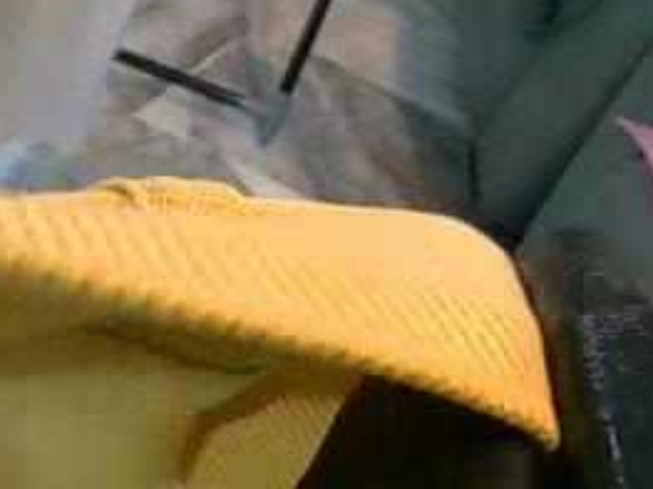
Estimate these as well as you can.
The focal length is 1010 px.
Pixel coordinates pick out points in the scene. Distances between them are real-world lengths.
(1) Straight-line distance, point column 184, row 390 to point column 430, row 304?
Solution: The 3D distance between point column 184, row 390 and point column 430, row 304 comes to 3.7 cm.
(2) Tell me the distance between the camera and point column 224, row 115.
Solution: The distance from the camera to point column 224, row 115 is 125.4 cm.
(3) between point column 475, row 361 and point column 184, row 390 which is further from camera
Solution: Seen from the camera, of point column 475, row 361 and point column 184, row 390 the further one is point column 184, row 390.
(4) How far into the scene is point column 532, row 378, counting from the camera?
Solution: The camera's distance to point column 532, row 378 comes out to 6.5 cm.
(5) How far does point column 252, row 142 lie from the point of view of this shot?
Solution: Judging by eye, point column 252, row 142 is 124.2 cm from the camera.
